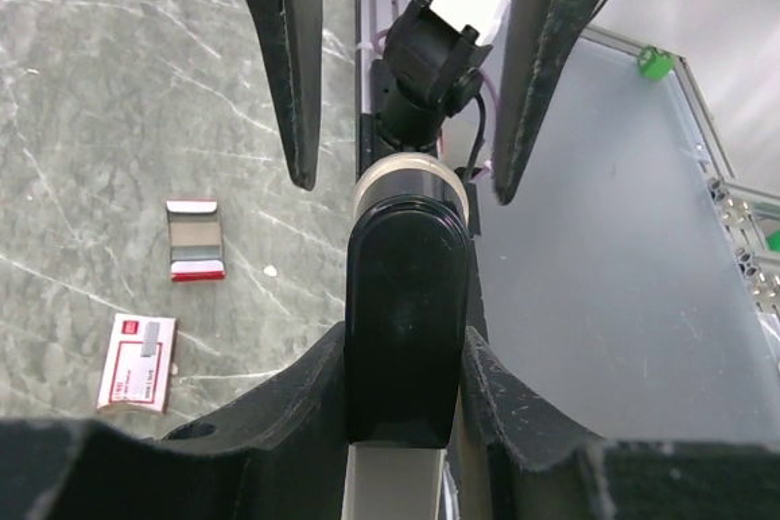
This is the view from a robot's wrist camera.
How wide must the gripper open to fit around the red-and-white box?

about 4.1 cm

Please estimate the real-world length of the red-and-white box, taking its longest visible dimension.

about 6.0 cm

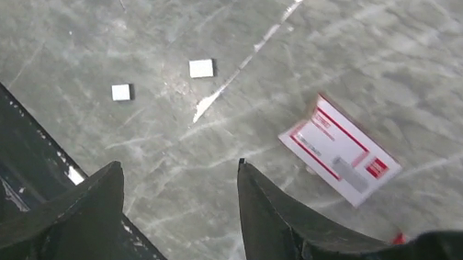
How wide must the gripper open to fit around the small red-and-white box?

about 3.8 cm

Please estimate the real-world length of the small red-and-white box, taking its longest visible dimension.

about 6.3 cm

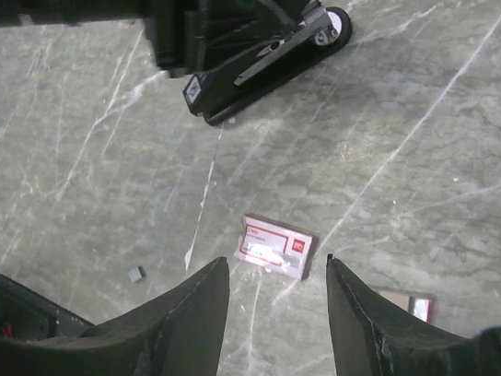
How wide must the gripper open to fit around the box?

about 4.2 cm

